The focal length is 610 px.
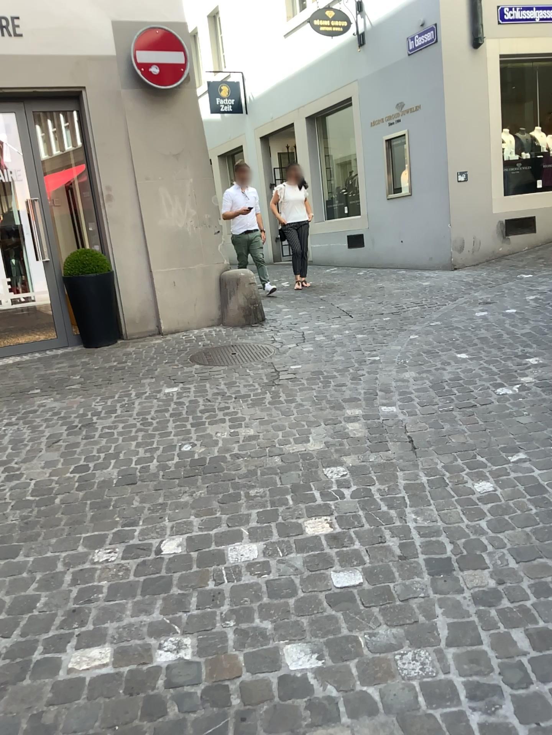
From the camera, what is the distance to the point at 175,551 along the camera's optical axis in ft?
7.59

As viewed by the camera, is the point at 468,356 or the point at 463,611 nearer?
the point at 463,611

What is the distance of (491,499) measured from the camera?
2443 millimetres

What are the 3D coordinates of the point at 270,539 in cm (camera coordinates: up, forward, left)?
(-67, 234, 3)

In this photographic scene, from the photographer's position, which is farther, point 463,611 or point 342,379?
point 342,379

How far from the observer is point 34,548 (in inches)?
95.1

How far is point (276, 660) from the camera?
173cm

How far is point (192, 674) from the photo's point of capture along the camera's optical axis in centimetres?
171

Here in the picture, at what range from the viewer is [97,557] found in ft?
7.60

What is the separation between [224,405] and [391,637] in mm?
2197

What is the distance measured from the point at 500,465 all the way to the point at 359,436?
0.73m

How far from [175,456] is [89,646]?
1341 millimetres

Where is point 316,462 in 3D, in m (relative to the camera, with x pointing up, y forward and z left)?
(-0.47, 2.94, -0.19)

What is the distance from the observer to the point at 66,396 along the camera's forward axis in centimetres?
427

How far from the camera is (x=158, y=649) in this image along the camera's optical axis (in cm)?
182

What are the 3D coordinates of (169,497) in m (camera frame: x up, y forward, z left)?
(-0.59, 2.73, 0.48)

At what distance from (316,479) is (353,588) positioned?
31.4 inches

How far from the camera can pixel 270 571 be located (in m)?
2.14

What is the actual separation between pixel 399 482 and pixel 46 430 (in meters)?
2.15

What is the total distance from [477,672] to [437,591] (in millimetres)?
340
